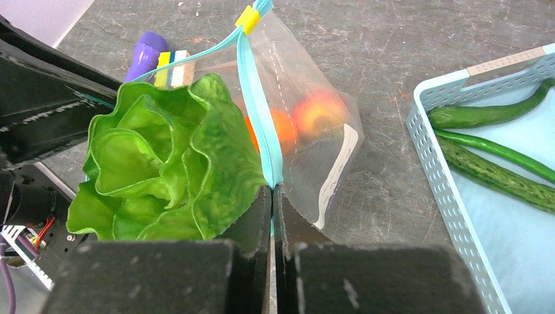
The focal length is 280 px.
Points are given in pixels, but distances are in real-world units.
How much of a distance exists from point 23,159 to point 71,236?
34.0 centimetres

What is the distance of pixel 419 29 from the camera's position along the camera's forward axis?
16.96 inches

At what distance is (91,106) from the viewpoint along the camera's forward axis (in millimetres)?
176

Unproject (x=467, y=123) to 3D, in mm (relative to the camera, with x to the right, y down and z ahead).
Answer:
(244, -44, 358)

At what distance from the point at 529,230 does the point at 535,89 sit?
0.18m

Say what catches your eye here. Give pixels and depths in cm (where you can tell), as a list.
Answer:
- red fruit [317, 107]
- bag [315, 163]
- basket [440, 84]: 31.8 cm
- pods [490, 148]: 35.3 cm
- zipper [251, 99]: 16.8 cm

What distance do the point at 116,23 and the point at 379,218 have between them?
59.4 cm

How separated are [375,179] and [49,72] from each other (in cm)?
35.8

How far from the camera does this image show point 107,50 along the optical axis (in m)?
0.54

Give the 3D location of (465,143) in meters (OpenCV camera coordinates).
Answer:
(0.243, -0.018, 0.362)

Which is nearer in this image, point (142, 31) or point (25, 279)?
point (25, 279)

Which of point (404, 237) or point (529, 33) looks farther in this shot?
point (529, 33)

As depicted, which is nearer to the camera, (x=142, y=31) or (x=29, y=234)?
(x=29, y=234)

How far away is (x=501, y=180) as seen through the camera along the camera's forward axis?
0.33 meters

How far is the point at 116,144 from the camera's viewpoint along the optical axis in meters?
0.17

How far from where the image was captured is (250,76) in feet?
0.57

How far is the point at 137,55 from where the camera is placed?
18.34 inches

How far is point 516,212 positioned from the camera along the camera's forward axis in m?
0.34
